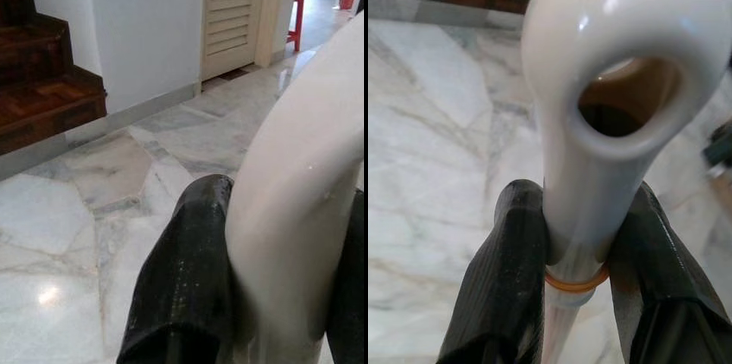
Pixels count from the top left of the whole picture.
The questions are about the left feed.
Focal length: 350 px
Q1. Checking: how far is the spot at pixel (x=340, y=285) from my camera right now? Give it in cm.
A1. 6.1

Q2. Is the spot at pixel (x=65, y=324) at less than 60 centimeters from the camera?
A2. Nope.

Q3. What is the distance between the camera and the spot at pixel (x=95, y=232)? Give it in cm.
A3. 105.7

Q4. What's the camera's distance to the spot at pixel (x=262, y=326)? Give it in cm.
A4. 6.5

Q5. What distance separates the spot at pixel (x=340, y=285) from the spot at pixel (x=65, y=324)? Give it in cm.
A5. 88.8

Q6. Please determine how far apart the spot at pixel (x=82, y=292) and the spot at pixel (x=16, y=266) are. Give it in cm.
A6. 20.4

